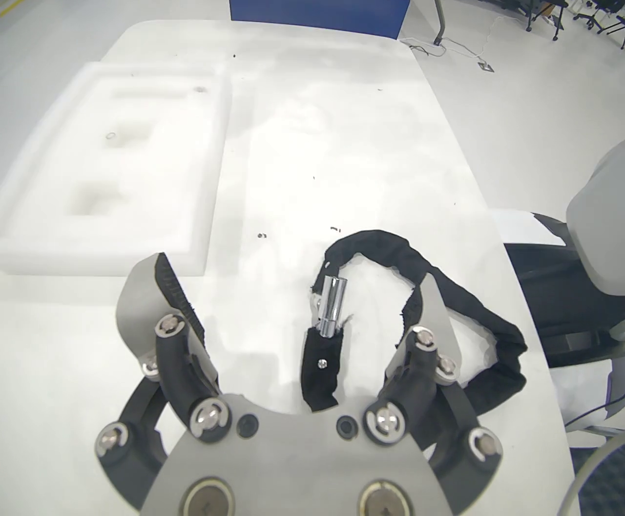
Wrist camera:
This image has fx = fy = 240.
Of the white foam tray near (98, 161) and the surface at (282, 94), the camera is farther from the surface at (282, 94).
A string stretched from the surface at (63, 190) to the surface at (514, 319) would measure 48.0 cm.
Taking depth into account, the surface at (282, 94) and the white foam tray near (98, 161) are 27.5 cm apart.
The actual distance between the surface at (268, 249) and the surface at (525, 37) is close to 433.4 cm.
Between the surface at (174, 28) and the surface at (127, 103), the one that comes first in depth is the surface at (127, 103).
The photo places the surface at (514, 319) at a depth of 23.0 cm.
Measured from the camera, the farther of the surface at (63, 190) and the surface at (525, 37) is the surface at (525, 37).
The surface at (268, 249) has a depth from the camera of 24.0 cm.
